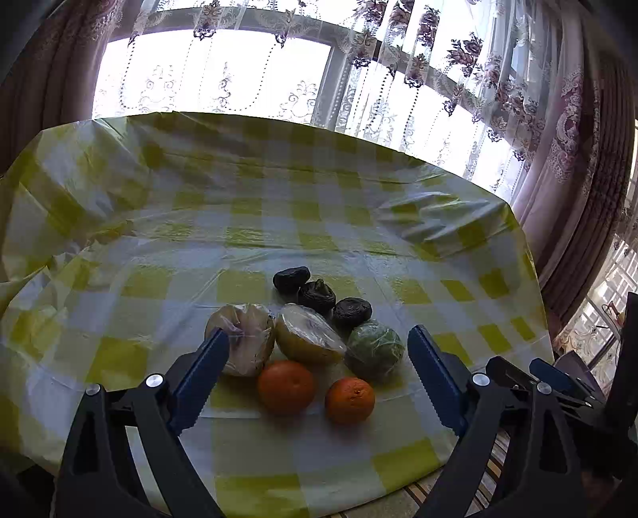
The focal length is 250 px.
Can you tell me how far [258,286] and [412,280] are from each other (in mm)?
233

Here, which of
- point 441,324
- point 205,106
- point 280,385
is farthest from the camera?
point 205,106

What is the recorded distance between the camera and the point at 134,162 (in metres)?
0.353

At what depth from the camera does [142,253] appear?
10.32 inches

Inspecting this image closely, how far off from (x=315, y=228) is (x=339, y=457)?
0.359 meters

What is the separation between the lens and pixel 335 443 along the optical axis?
0.490ft

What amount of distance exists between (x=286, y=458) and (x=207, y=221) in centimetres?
35.0

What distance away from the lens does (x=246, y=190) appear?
1.512 feet

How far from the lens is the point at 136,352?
0.523ft

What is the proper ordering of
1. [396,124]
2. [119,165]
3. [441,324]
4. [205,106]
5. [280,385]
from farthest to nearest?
[396,124]
[205,106]
[119,165]
[441,324]
[280,385]

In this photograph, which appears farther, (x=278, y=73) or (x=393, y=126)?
(x=393, y=126)

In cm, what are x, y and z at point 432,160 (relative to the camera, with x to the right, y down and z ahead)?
(38.2, -35.5, 72.2)

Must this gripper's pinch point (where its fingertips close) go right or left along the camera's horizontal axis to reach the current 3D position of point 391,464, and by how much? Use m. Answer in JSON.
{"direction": "right", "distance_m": 0.055}

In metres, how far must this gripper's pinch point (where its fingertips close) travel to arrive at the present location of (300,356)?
0.054

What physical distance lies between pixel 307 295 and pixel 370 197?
374mm

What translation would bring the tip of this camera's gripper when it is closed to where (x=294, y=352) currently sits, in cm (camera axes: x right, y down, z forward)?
(-1.8, 2.9, 4.1)

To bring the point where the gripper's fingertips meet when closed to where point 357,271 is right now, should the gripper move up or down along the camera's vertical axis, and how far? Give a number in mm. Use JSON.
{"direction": "up", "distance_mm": 25}

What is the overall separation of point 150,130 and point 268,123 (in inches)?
11.25

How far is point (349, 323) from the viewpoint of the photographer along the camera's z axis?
23.6 centimetres

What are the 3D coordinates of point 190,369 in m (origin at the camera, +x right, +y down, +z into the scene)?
(-0.048, 0.039, 0.076)

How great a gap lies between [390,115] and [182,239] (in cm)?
62.9

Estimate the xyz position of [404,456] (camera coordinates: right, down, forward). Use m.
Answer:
(0.067, 0.152, 0.144)

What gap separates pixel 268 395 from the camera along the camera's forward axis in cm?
15.0

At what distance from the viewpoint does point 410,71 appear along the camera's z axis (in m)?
0.529

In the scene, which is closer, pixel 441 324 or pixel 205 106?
pixel 441 324

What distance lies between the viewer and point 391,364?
19.9 cm
